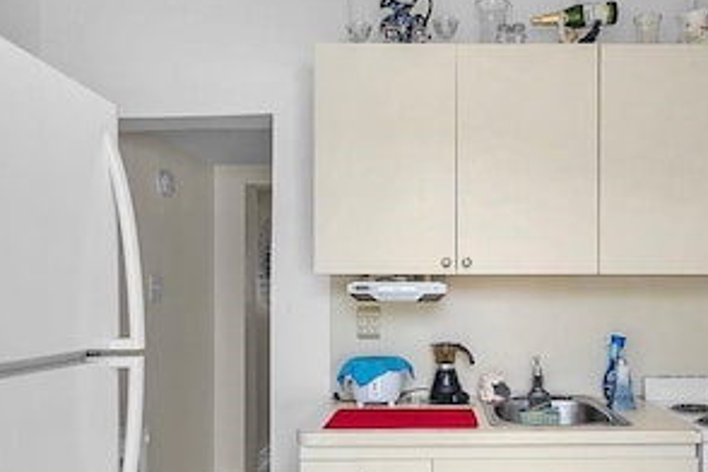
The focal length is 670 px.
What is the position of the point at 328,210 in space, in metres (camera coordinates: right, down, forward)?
(-0.07, -0.08, 2.31)

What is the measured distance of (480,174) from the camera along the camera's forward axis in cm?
225

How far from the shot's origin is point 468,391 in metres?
2.53

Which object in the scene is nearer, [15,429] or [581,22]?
[15,429]

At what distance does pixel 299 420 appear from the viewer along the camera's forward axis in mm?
2571

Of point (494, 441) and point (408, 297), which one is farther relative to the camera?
point (408, 297)

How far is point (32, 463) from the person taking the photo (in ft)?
3.62

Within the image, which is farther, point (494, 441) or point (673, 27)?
point (673, 27)

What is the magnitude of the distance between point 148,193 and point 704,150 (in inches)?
106

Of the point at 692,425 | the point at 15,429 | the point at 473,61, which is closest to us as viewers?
the point at 15,429

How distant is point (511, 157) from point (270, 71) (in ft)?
3.37

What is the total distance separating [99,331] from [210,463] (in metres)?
3.48

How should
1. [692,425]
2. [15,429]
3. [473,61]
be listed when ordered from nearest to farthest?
[15,429]
[692,425]
[473,61]

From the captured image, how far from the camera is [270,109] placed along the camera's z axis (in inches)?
107

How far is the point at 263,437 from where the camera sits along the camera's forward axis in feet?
16.6

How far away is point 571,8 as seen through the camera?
233 centimetres

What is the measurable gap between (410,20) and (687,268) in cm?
130

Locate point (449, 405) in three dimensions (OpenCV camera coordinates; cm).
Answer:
(36, 63, 236)

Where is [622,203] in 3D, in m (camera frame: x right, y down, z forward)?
(0.92, -0.11, 2.18)

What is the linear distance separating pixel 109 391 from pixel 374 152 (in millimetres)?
1248

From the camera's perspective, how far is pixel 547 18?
237cm

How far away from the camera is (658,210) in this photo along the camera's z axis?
2169 mm

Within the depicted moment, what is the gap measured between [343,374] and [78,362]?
1324 millimetres
